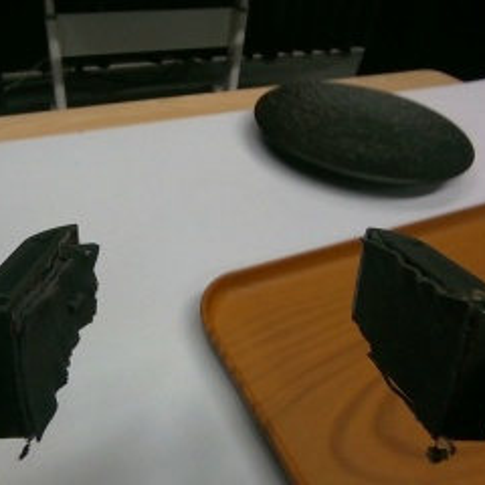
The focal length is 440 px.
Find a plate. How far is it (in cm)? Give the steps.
Position in the image: (344, 130)
Edges: (255, 116), (473, 152)
Span in the image = sqrt((473 - 255)**2 + (152 - 116)**2) = 221 px
Actual span ~ 20.4 cm
Distance = focal length * actual span / span in the image = 440 * 20.4 / 221 = 40.6 cm
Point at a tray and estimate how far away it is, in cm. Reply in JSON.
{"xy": [348, 437], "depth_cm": 21.0}
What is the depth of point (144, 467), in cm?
19.7
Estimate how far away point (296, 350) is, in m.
0.246
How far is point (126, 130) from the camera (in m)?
0.440
